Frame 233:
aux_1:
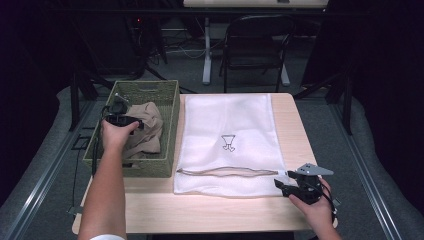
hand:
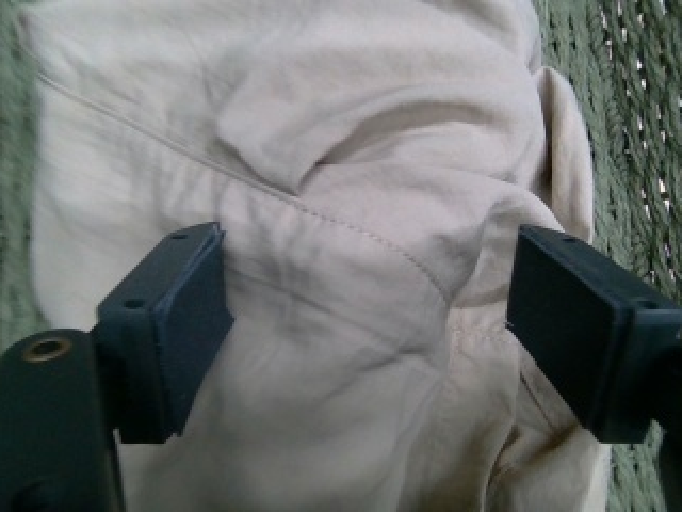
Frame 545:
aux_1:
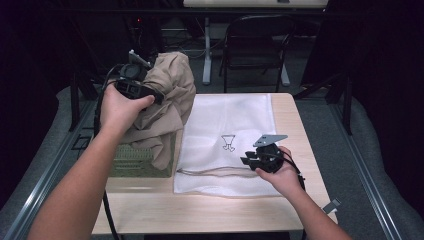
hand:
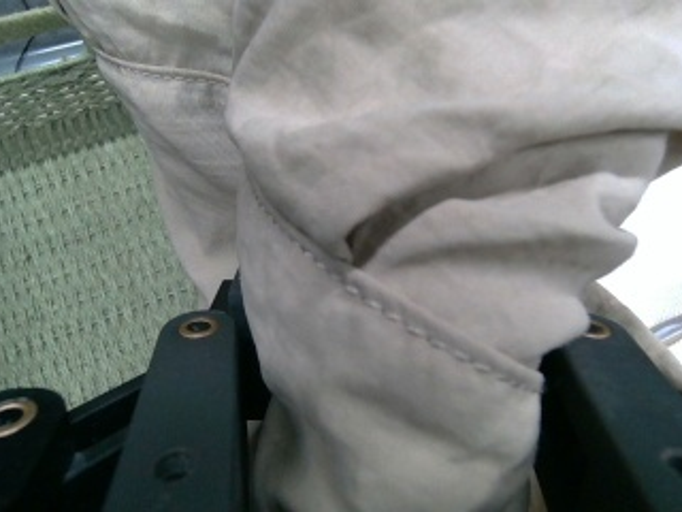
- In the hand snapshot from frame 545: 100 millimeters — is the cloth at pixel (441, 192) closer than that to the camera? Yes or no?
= Yes.
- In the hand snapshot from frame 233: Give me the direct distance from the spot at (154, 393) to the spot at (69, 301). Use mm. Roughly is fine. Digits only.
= 57
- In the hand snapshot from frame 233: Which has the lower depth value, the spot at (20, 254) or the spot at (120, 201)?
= spot at (120, 201)
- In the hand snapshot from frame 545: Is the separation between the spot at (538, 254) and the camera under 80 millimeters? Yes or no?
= Yes.
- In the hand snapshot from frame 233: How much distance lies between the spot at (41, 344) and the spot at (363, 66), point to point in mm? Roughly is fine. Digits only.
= 77
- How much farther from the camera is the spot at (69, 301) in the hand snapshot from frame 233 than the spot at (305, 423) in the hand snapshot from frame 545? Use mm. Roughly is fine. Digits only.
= 42
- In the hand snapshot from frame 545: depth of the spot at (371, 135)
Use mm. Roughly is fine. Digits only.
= 57
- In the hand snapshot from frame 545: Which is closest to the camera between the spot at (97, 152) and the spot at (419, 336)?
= spot at (419, 336)
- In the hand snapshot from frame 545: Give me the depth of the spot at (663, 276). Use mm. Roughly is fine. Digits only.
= 407
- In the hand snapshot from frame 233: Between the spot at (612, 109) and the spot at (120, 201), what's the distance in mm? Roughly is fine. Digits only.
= 202
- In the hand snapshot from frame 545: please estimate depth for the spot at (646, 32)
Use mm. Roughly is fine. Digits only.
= 60
